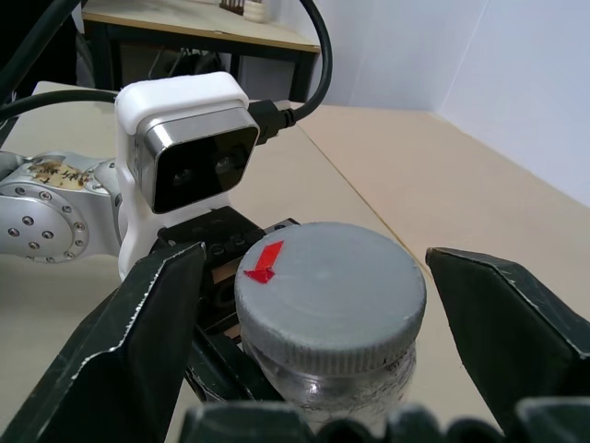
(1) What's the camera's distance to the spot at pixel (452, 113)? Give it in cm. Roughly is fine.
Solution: 73 centimeters
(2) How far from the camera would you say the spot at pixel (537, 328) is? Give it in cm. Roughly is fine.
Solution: 6 centimeters
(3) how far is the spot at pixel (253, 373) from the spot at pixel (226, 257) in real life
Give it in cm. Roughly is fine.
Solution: 5 centimeters
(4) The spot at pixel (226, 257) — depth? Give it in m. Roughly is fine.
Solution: 0.14 meters
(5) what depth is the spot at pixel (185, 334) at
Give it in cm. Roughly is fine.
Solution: 8 centimeters
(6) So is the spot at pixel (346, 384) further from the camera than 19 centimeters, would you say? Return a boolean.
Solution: false
